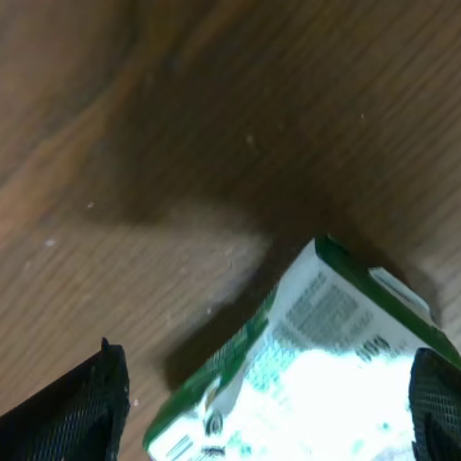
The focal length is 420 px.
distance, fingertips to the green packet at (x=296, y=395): 2.2 cm
